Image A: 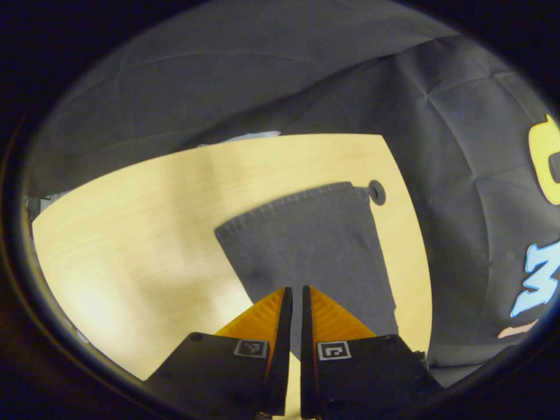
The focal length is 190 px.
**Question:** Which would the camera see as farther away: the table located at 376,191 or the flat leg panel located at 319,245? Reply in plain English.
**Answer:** Of the table located at 376,191 and the flat leg panel located at 319,245, the one sitting further away is the table.

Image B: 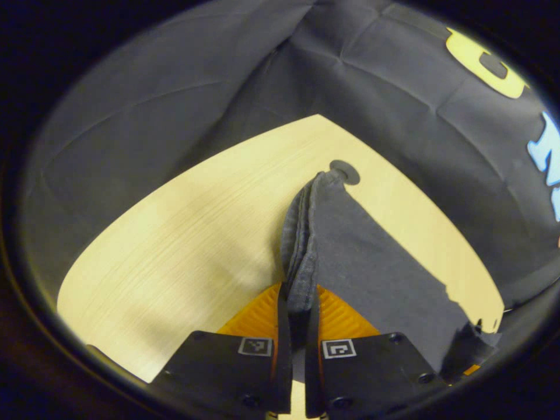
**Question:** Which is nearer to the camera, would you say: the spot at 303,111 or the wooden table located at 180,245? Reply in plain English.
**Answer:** The nearer to the camera, of the spot at 303,111 and the wooden table located at 180,245, is the wooden table located at 180,245.

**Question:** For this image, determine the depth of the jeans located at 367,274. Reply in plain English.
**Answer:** The picture puts the jeans located at 367,274 at a depth of 20.5 cm.

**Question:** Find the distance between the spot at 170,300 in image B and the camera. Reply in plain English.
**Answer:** The distance between the lens and the spot at 170,300 in image B is 15.9 cm.

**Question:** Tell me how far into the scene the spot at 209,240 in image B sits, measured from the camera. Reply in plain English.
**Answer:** Along the camera's viewing axis, the spot at 209,240 in image B is 20.7 cm out.

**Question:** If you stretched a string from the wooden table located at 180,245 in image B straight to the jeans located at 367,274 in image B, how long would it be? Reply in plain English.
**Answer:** A string stretched from the wooden table located at 180,245 in image B to the jeans located at 367,274 in image B would measure 23.4 cm.

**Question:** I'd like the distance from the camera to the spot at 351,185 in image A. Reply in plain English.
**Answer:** Judging by eye, the spot at 351,185 in image A is 31.4 cm from the camera.

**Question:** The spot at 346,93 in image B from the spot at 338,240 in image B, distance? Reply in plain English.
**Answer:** A straight line from the spot at 346,93 in image B to the spot at 338,240 in image B would be 61.5 cm long.

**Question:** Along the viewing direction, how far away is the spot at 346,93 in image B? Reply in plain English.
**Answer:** The camera is separated from the spot at 346,93 in image B by 51.4 cm.

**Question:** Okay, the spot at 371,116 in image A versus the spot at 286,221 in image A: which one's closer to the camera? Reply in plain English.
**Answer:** Between the spot at 371,116 in image A and the spot at 286,221 in image A, the lens is nearest to the spot at 286,221 in image A.

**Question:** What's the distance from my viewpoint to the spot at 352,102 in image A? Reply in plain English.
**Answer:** The picture puts the spot at 352,102 in image A at a depth of 69.4 cm.

